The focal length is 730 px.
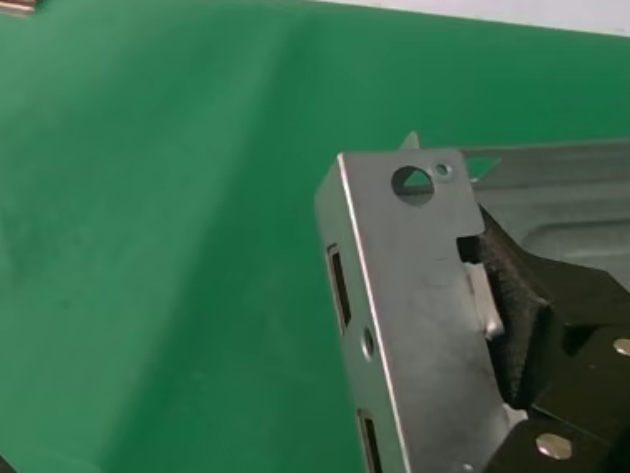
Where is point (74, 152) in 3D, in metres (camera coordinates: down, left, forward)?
(-0.028, 0.080, 0.232)

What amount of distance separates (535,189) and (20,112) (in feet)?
0.554

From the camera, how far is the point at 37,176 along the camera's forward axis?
22.9 centimetres

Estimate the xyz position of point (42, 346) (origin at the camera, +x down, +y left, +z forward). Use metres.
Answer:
(0.032, 0.078, 0.202)

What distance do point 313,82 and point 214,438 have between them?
11.3 centimetres

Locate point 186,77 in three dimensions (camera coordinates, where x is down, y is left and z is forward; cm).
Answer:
(-5.4, 4.3, 24.0)

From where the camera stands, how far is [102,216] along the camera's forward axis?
0.720 feet

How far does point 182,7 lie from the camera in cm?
25.5

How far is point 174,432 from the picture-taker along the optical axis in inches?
7.39

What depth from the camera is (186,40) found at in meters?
0.248

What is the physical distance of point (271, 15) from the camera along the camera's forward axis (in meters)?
0.248

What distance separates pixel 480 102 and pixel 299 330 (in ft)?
0.280

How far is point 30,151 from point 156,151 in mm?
46

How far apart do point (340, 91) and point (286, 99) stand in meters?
0.017

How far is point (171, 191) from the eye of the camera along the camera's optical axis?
0.725 ft

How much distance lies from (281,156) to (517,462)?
0.487ft

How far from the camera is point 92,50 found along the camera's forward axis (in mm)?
251

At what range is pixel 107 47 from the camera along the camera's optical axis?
252 mm
